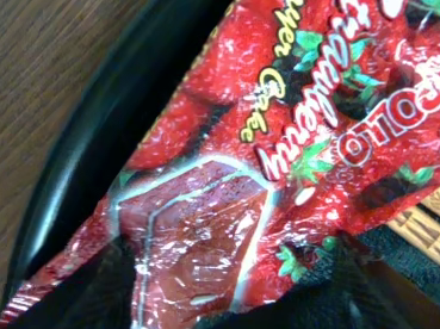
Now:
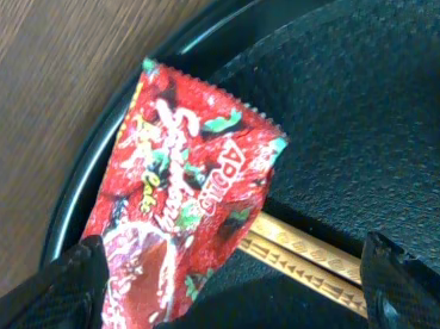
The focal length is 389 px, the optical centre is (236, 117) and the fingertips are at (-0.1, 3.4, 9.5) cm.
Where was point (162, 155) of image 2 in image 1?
[309, 43]
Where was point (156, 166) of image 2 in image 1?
[291, 62]
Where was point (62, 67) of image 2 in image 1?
out of view
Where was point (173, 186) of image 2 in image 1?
[306, 105]
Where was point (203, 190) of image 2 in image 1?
[363, 120]
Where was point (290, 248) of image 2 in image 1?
out of view
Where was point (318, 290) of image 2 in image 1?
out of view
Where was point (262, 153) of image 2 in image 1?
out of view
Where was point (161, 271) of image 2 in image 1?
[241, 237]
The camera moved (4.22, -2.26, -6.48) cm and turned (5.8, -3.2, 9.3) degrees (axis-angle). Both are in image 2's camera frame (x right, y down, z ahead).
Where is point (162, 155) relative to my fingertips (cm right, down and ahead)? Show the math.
Match in image 1: (309, 43)
Lens distortion: small
Corrected for the turn = (309, 43) rotated by (-5.8, 3.2, -9.3) degrees = (321, 70)
Disparity in x = 321 − 162 = 159 px
Pixels from centre = 321 − 236 = 85 px
Depth = (focal length × move right − pixels from centre × move ahead) / disparity = (389 × 4.22 − 85 × (-6.48)) / 159 = (1641.58 − (-550.8)) / 159 = 2192.38 / 159 = 13.8 cm
Right of the camera = (x − centre x) × depth / focal length = (162 − 236) × 13.8 / 389 = -2.6 cm
Down from the camera = (y − centre y) × depth / focal length = (155 − 117) × 13.8 / 389 = 1.3 cm
Offset = (right, down, depth) − fingertips = (-2.6, 1.3, 13.8) − (-0.1, 3.4, 9.5) = (-2.5, -2.1, 4.3) cm
Between the fingers? no
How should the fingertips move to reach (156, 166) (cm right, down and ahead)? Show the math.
Match in image 1: (291, 62)
Lens distortion: small
Corrected for the turn = (291, 62) rotated by (-5.8, 3.2, -9.3) degrees = (306, 91)
Disparity in x = 306 − 156 = 150 px
Pixels from centre = 306 − 236 = 70 px
Depth = (focal length × move right − pixels from centre × move ahead) / disparity = (389 × 4.22 − 70 × (-6.48)) / 150 = (1641.58 − (-453.6)) / 150 = 2095.18 / 150 = 14.0 cm
Right of the camera = (x − centre x) × depth / focal length = (156 − 236) × 14.0 / 389 = -2.9 cm
Down from the camera = (y − centre y) × depth / focal length = (166 − 117) × 14.0 / 389 = 1.8 cm
Offset = (right, down, depth) − fingertips = (-2.9, 1.8, 14.0) − (-0.1, 3.4, 9.5) = (-2.8, -1.6, 4.5) cm
Between the fingers? no
